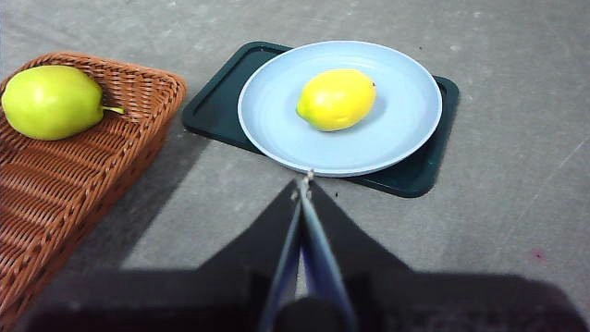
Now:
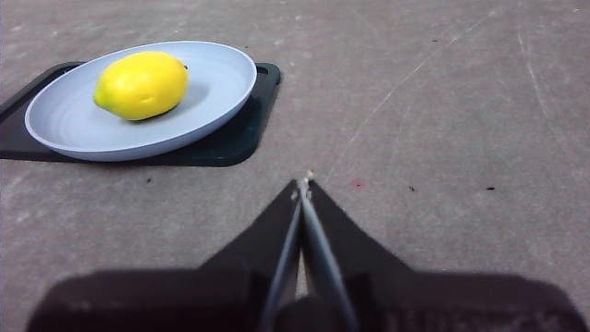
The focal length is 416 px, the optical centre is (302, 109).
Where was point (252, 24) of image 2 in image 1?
[427, 16]
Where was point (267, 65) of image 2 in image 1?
[445, 81]
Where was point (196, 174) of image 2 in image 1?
[378, 199]
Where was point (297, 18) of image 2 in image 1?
[476, 15]
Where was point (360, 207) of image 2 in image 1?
hidden
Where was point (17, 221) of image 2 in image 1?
[235, 209]
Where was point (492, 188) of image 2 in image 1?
out of view
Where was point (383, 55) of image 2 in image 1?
[575, 90]
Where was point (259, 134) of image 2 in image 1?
[437, 168]
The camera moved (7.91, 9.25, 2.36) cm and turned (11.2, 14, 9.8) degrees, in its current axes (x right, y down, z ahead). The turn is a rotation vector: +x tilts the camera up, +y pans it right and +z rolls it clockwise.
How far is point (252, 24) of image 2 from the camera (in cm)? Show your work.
Match in image 1: (427, 16)
Lens distortion: small
Without the rotation = (427, 16) rotated by (-11.2, -14, -9.8) degrees = (311, 91)
Shift in y = 91 - 24 = 67 px
Pixels from centre = 91 - 109 = -18 px
Depth = (focal length · move down - pixels from centre · move ahead) / shift = (416 · 9.25 - (-18) · 2.36) / 67 = (3848 - (-42.48)) / 67 = 3890.48 / 67 = 58.1 cm
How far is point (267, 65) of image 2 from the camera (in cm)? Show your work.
Match in image 1: (445, 81)
Lens distortion: small
Without the rotation = (445, 81) rotated by (-11.2, -14, -9.8) degrees = (339, 148)
Shift in y = 148 - 65 = 83 px
Pixels from centre = 148 - 109 = 39 px
Depth = (focal length · move down - pixels from centre · move ahead) / shift = (416 · 9.25 - 39 · 2.36) / 83 = (3848 - 92.04) / 83 = 3755.96 / 83 = 45.3 cm
